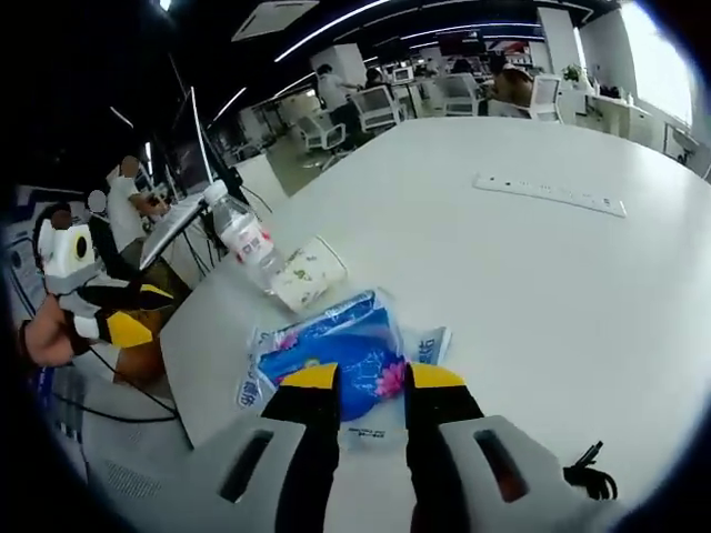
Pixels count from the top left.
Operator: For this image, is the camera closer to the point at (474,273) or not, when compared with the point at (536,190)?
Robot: Yes.
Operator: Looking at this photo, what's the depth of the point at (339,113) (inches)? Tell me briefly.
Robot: I'd estimate 112.3 in.
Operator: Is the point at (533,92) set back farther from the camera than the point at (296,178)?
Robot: No.
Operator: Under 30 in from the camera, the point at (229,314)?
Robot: Yes.
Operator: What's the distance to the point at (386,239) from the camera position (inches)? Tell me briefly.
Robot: Approximately 13.0 in.
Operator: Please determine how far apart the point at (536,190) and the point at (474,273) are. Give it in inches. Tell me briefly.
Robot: Roughly 8.5 in in a straight line.
